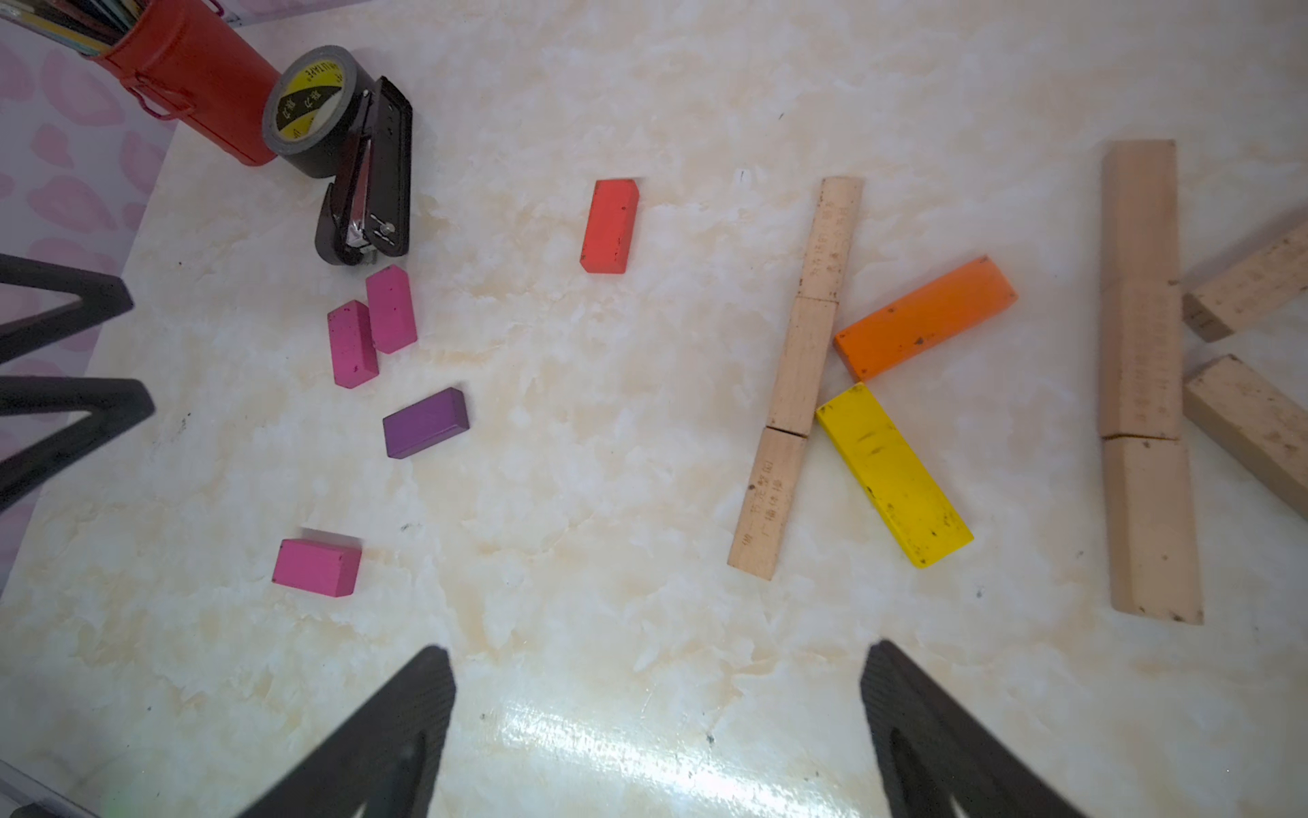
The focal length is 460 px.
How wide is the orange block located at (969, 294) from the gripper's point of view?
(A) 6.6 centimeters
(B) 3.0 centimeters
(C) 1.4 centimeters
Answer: (B) 3.0 centimeters
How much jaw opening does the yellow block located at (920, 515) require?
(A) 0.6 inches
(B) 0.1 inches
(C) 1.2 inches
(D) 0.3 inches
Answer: (C) 1.2 inches
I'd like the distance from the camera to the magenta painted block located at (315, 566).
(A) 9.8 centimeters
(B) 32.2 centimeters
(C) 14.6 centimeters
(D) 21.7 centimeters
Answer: (B) 32.2 centimeters
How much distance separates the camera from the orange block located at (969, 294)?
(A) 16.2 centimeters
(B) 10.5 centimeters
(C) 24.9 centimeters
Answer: (C) 24.9 centimeters
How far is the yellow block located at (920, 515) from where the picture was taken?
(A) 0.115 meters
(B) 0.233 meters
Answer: (B) 0.233 meters
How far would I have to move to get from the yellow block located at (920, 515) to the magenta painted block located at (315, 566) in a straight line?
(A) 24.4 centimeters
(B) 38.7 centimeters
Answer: (B) 38.7 centimeters
